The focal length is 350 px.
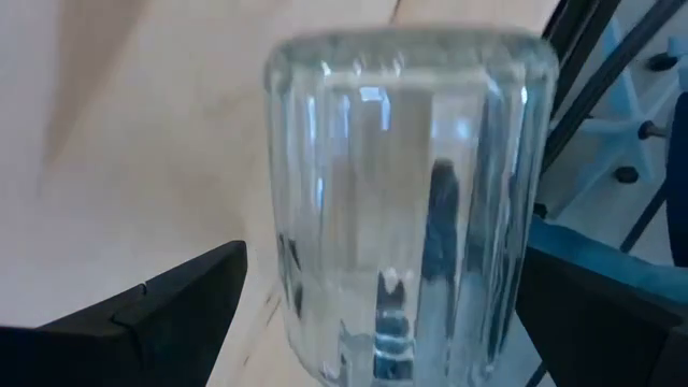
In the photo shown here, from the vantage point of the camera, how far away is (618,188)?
118.9cm

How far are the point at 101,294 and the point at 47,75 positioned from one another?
66mm

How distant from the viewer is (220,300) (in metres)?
0.089

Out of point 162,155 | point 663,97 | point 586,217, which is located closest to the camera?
point 162,155

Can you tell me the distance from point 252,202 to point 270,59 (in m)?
0.044

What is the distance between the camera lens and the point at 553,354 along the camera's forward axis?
0.272 ft

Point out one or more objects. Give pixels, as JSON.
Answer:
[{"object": "clear vase", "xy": [409, 204]}]

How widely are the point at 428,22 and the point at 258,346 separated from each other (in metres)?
0.129

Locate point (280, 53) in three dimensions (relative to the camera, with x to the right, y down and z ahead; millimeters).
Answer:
(-19, -41, 100)

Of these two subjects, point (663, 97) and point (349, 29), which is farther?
point (663, 97)

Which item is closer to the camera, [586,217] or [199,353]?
[199,353]

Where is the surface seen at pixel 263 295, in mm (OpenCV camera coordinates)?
(-30, 35, 126)

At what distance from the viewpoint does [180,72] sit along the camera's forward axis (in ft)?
0.313

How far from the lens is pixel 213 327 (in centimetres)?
8.6

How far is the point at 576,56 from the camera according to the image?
0.121 meters

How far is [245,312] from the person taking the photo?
12.6 cm

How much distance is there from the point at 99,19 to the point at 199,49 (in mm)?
24

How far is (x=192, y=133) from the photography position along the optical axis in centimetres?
10.2
